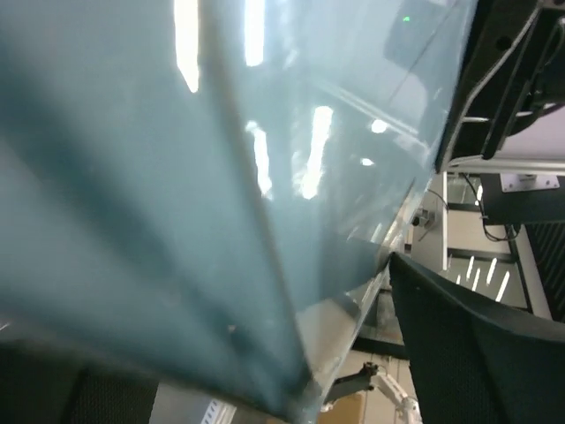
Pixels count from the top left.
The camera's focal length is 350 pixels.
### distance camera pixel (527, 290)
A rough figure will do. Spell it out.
Four hundred sixteen centimetres.

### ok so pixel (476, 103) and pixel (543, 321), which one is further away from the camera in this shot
Pixel (476, 103).

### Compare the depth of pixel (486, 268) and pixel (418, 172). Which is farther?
Pixel (486, 268).

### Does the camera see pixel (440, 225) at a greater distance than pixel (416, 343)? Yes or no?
Yes.

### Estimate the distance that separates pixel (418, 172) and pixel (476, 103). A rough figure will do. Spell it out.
Nine centimetres.

